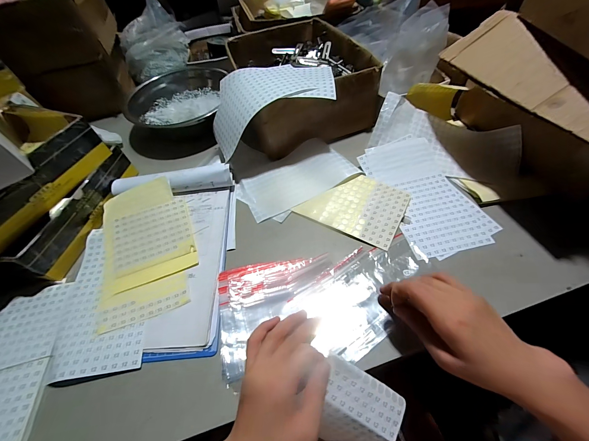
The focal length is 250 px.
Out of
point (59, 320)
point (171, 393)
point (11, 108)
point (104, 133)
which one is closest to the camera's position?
point (171, 393)

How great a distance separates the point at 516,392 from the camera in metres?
0.224

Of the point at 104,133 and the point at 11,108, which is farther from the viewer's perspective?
the point at 104,133

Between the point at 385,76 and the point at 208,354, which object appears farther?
the point at 385,76

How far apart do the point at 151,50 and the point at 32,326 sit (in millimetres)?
687

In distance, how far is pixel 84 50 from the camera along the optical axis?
627mm

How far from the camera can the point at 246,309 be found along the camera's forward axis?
0.340 metres

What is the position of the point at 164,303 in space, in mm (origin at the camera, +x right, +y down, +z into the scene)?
(-185, 119, 363)

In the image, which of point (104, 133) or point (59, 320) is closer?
point (59, 320)

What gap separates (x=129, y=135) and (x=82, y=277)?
0.384 meters

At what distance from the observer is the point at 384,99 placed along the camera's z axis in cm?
51.4

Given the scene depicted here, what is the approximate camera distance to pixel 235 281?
0.358 meters

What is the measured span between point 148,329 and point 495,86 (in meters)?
0.597

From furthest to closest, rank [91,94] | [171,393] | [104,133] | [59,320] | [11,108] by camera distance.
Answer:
[91,94]
[104,133]
[11,108]
[59,320]
[171,393]

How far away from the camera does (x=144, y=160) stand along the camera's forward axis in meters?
0.538

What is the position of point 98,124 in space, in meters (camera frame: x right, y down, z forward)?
(-0.486, -0.238, 0.630)

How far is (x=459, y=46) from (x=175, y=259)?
0.578 metres

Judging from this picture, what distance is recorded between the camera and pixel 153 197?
0.450m

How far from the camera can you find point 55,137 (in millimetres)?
372

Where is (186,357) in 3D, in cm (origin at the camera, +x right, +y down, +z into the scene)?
(-13.7, 17.3, 32.2)

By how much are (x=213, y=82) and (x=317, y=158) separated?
334 mm

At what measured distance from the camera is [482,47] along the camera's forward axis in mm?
399

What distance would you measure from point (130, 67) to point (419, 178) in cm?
80.4
